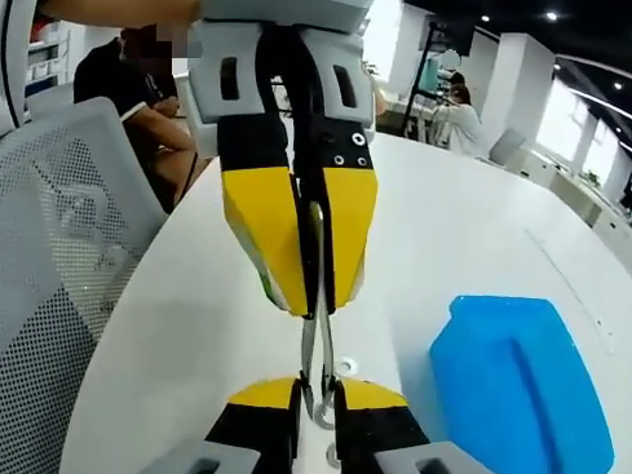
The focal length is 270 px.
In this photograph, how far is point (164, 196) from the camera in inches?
28.10

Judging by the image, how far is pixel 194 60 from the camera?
8.4cm

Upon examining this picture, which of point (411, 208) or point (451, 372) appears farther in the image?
point (411, 208)

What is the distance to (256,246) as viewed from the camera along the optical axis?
78mm

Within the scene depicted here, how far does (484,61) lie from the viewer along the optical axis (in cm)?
312.5

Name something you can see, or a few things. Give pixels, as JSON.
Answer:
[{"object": "tweezers", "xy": [318, 340]}]

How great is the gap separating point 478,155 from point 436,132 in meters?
0.474

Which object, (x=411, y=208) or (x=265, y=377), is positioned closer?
(x=265, y=377)

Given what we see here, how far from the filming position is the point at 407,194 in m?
0.413

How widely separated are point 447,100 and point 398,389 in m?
2.028

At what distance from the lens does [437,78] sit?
1522 mm

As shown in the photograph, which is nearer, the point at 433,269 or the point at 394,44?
the point at 433,269

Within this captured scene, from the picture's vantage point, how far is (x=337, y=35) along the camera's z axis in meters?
0.108

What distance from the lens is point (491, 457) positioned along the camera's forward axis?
0.276 ft

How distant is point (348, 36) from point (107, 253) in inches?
11.13

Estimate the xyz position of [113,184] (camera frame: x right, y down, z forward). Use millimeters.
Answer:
(-204, -57, 217)

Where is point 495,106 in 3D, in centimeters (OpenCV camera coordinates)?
(267.8, -203.3, 313.4)

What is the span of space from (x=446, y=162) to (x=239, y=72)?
2.282 ft
